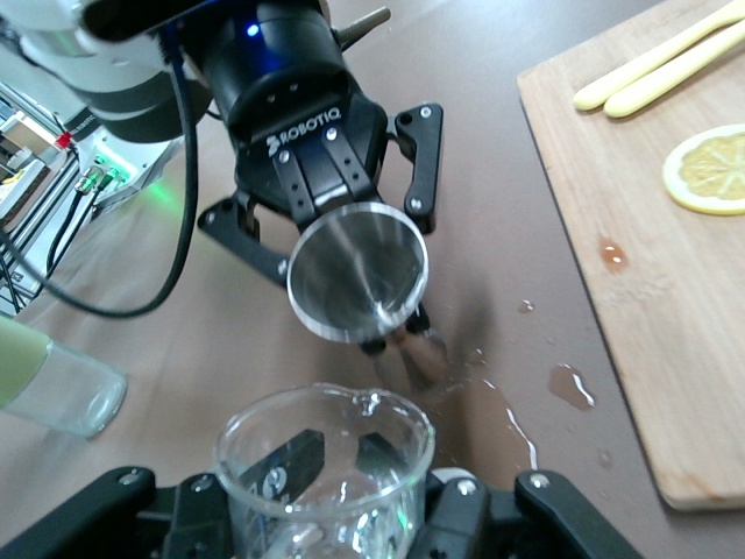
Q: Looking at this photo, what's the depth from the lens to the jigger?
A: 18.0 cm
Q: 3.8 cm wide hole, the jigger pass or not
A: Nope
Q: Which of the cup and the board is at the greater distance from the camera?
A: The board
